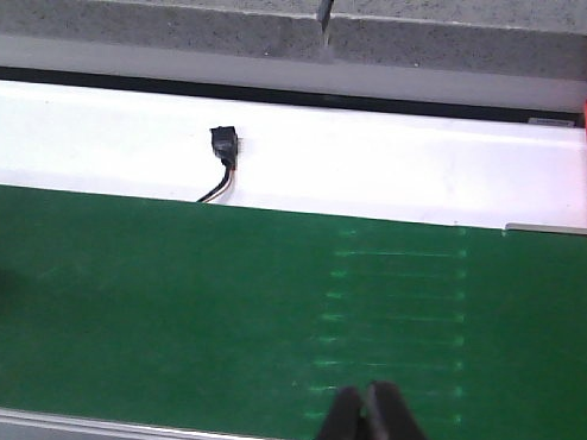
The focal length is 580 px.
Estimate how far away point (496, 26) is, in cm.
43.1
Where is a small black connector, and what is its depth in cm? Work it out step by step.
Pixel: (222, 136)
Opposite edges: (223, 126), (227, 166)
Apparent span = √((227 - 223)² + (166 - 126)²) = 40 px
Real span ≈ 3.6 cm
Depth = focal length · real span / apparent span = 580 · 3.6 / 40 = 52.2 cm
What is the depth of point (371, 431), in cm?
9.2
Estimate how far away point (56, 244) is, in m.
0.37
